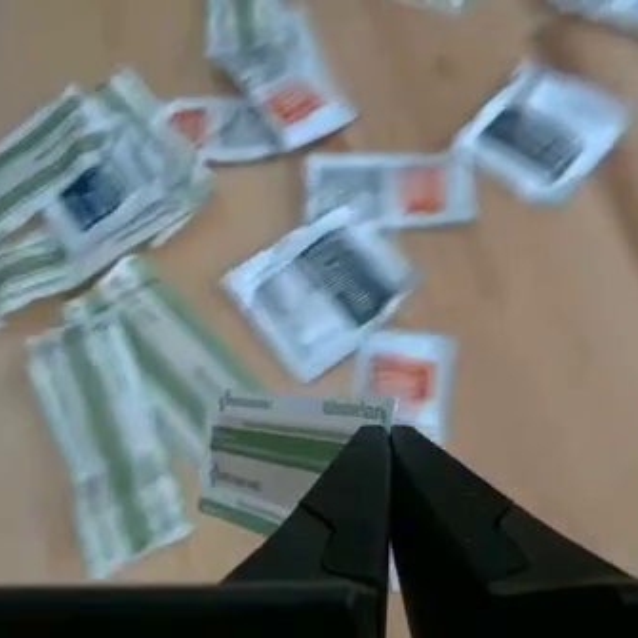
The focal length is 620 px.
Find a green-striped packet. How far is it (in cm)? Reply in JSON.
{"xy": [130, 520], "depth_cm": 19.7}
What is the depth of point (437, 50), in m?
0.258
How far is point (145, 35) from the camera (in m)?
0.266
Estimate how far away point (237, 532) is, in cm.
19.5
